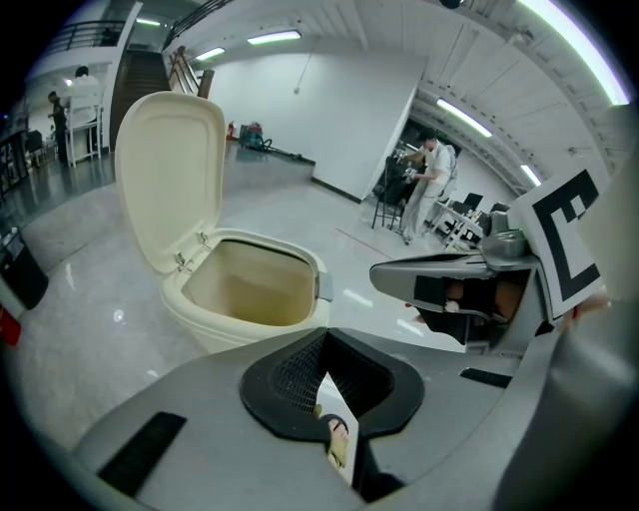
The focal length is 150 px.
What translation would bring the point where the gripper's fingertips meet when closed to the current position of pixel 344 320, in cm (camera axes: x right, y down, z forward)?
(9.7, 26.7, 57.5)

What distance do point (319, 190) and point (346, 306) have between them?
2.04 m

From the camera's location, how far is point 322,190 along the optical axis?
7.784 feet

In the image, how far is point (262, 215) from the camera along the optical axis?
1123mm

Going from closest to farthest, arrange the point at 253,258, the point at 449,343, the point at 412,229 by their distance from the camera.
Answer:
the point at 253,258 < the point at 449,343 < the point at 412,229

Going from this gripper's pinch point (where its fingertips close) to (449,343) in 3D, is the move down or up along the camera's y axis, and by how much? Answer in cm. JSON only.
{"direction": "down", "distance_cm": 55.6}

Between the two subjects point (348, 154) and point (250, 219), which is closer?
point (250, 219)

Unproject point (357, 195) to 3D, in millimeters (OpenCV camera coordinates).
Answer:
(600, -1024, 2472)

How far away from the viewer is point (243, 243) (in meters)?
0.30

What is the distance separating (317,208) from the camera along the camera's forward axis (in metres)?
1.65

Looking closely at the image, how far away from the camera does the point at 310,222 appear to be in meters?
1.31

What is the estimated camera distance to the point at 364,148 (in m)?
2.08

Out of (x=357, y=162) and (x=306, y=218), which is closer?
(x=306, y=218)

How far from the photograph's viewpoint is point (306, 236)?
43.72 inches

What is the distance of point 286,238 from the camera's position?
39.45 inches

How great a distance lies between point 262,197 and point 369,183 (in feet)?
5.84

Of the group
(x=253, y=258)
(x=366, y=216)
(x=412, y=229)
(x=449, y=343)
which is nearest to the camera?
(x=253, y=258)

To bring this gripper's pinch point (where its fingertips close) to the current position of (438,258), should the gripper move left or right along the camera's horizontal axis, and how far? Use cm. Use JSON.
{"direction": "right", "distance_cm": 10.4}

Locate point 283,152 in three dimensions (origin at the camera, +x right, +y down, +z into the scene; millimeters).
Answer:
(-758, -1938, 2492)

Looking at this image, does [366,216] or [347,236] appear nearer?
[347,236]

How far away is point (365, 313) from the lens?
753 mm

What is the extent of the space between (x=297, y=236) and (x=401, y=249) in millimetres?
1216

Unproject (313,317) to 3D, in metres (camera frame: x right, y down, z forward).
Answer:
(-0.014, 0.091, 0.205)

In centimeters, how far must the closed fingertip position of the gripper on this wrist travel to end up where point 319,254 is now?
89.3

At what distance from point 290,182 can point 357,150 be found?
1.22 metres

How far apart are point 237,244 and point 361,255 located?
39.76 inches

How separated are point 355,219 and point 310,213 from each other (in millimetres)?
637
